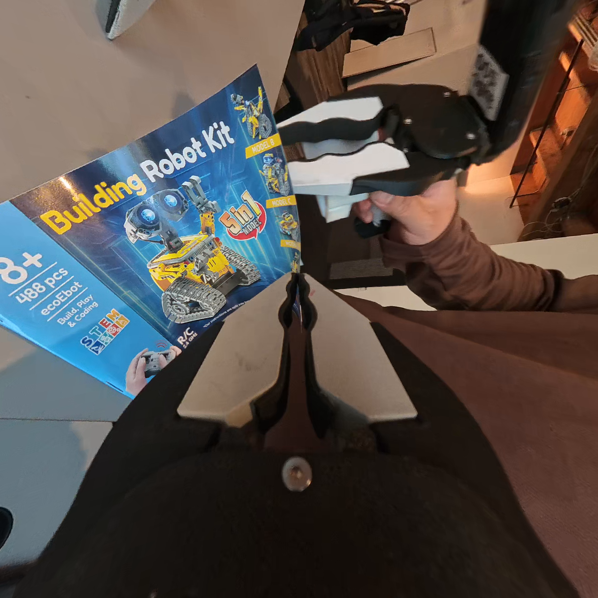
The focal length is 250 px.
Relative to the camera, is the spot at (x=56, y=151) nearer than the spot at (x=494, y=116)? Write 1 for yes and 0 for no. 1
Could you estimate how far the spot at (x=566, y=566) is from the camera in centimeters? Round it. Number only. 13
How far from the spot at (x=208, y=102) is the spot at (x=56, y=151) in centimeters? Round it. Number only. 10
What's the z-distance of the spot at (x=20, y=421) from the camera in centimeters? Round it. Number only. 17
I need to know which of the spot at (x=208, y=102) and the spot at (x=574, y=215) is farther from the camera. spot at (x=574, y=215)
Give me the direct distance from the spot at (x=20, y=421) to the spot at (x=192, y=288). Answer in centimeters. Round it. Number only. 15
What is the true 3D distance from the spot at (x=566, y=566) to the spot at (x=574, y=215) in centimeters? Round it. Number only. 580
